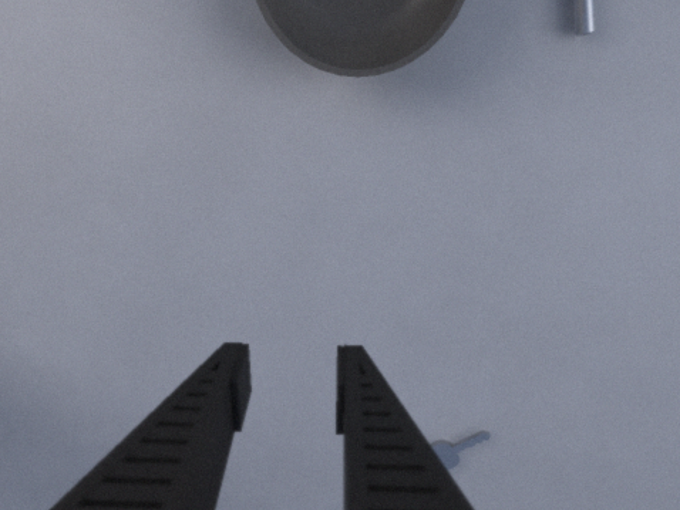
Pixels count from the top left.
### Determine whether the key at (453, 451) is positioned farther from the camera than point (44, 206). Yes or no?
Yes.

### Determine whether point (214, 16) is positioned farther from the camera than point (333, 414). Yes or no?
No.

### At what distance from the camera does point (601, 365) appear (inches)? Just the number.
12.1

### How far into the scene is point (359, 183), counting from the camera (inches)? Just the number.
10.6

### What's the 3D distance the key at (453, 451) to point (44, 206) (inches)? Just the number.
11.0

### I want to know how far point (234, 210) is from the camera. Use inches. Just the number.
10.9

